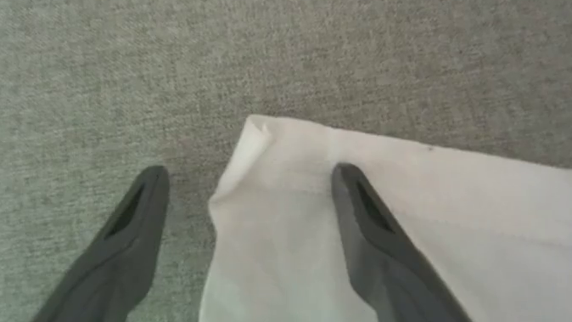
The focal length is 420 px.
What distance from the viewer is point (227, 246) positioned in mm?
105

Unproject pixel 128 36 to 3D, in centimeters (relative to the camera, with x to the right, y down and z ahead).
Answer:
(-4.5, -3.6, 11.6)

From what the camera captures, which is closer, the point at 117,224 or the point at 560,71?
the point at 117,224

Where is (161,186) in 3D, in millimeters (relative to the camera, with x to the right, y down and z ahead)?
(-28, 6, 96)

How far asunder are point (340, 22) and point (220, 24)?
3.4 centimetres

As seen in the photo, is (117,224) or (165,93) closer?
(117,224)

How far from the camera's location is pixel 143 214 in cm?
8.6

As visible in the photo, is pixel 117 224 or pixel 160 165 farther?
pixel 160 165

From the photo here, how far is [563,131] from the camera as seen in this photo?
110 millimetres

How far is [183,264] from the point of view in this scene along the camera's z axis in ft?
0.353

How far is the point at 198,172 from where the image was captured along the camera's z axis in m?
0.110

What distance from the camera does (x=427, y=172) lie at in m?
0.108

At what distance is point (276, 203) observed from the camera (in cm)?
10.5

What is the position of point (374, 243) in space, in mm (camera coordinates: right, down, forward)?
(16, 15, 81)

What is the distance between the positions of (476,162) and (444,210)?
0.048 ft

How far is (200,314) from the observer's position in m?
0.106

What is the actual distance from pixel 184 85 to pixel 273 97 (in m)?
0.025

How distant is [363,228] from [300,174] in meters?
0.027

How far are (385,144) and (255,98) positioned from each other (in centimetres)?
3.6

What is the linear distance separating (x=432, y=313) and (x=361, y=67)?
2.60 inches

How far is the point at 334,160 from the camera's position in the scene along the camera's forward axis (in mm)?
108
